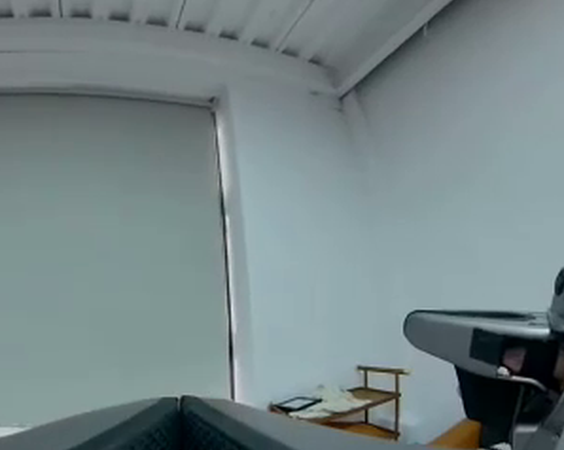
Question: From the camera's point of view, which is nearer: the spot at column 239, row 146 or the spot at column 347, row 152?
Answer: the spot at column 239, row 146

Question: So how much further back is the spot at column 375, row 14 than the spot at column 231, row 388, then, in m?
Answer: 0.45 metres

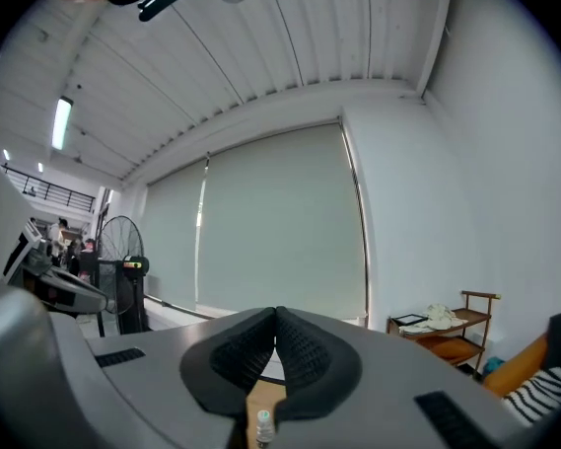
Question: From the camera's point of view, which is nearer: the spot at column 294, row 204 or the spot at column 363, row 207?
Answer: the spot at column 363, row 207

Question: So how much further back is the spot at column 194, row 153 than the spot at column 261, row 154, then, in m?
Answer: 0.32 metres

